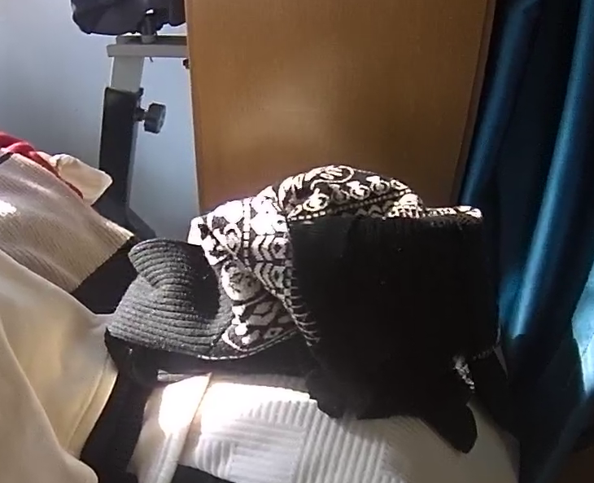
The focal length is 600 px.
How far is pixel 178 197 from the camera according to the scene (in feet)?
4.593

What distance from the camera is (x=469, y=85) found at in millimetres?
618

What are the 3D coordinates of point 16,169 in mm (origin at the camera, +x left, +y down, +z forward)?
(267, -81, 549)

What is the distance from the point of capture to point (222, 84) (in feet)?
2.163

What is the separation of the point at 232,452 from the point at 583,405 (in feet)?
1.068

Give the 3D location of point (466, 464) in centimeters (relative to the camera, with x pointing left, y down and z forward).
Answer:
(-14.0, 17.1, 45.2)

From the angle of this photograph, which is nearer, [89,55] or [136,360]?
[136,360]

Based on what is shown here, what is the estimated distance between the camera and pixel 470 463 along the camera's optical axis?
456 mm

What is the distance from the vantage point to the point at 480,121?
645mm

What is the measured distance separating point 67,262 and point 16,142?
208 millimetres

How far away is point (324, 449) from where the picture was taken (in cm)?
39.1

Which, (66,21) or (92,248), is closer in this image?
(92,248)

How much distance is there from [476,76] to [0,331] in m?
0.512

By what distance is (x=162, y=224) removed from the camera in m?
1.432

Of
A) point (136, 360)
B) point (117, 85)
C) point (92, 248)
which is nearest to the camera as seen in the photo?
point (136, 360)

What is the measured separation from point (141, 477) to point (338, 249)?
8.38 inches

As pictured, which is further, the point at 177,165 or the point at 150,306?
the point at 177,165

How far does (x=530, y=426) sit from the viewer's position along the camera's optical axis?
591 mm

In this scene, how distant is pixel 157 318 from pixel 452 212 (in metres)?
0.271

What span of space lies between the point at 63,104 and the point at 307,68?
903 mm

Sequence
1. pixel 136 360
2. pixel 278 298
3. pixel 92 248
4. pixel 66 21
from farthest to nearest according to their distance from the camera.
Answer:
pixel 66 21
pixel 92 248
pixel 136 360
pixel 278 298

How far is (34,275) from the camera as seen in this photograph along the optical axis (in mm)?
440

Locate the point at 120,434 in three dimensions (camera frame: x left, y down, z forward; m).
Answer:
(0.128, 0.138, 0.413)
